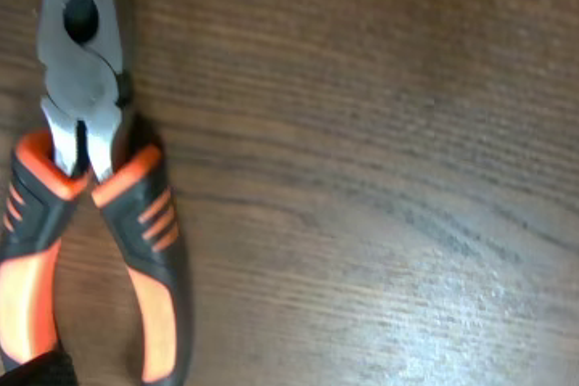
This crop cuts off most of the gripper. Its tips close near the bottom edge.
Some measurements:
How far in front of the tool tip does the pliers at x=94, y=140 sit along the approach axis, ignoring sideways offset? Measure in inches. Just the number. 1.7
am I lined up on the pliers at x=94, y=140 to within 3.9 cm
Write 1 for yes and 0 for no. 0
